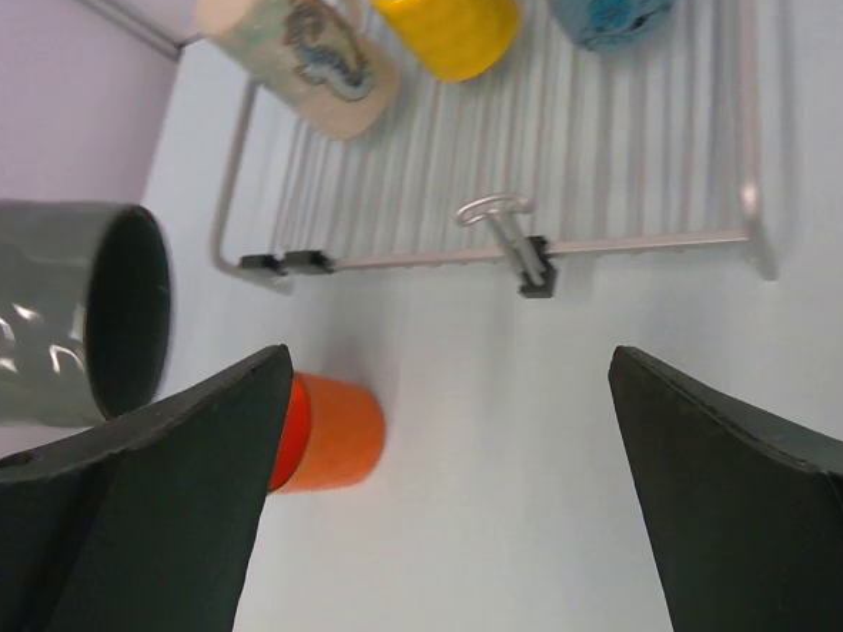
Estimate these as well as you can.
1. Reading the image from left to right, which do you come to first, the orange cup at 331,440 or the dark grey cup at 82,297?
the dark grey cup
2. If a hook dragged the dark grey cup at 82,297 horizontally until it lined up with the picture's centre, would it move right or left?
right
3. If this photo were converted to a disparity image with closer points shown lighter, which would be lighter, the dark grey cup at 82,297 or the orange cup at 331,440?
the dark grey cup
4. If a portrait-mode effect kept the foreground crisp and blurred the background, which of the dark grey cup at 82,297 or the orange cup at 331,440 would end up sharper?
the dark grey cup
